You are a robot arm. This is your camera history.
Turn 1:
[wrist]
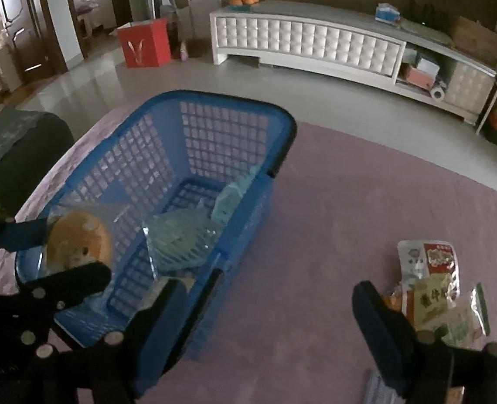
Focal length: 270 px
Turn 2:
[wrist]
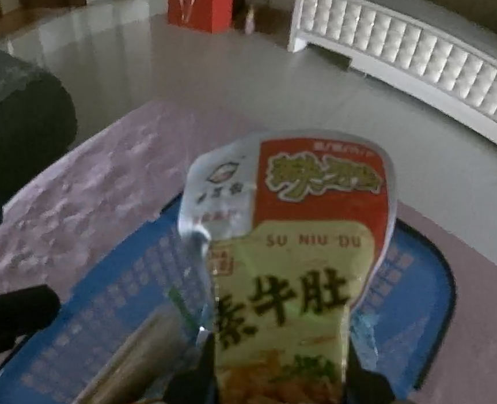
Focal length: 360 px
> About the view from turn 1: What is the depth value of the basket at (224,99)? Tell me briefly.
Estimated at 0.265 m.
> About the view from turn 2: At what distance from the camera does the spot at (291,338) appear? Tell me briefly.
Roughly 0.089 m from the viewpoint.
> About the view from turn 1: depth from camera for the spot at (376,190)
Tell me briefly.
Depth: 0.339 m.
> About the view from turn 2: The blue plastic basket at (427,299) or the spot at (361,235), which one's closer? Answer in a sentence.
It looks like the spot at (361,235) is nearer.
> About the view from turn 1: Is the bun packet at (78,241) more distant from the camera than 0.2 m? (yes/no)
no
